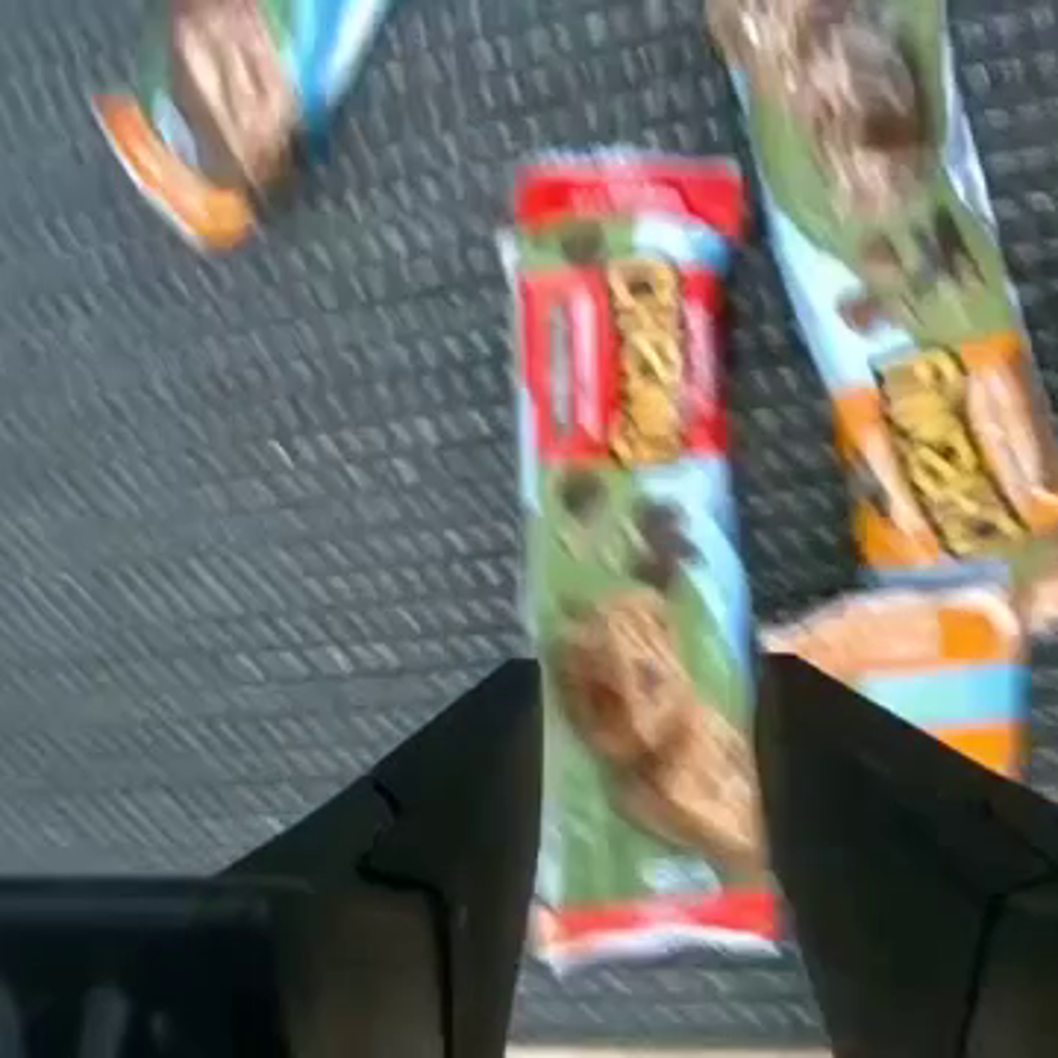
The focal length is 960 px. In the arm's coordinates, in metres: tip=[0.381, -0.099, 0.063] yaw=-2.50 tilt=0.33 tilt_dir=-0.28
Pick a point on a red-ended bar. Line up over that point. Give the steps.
Red-ended bar: pixel (639, 530)
Where the gripper would land: (694, 624)
Error right in the picture ≈ -0.009 m
Error up in the picture ≈ 0.016 m
Picture right, in the arm's axes = (cos(yaw), sin(yaw)) = (cos(-2.50), sin(-2.50)) = (-0.801, -0.598)
Picture up, in the arm's axes = (-sin(yaw), cos(yaw)) = (0.598, -0.801)
Move = error right × picture right + error up × picture up = -0.009 × (-0.801, -0.598) + 0.016 × (0.598, -0.801) = (0.017, -0.007) m
New position = tip + move = (0.381, -0.099) + (0.017, -0.007) = (0.398, -0.106) m
Length of the move = √(0.017² + (-0.007)²) = 0.018 m
Lined up before the move (within 0.02 m)? 0.018 < 0.02, so yes
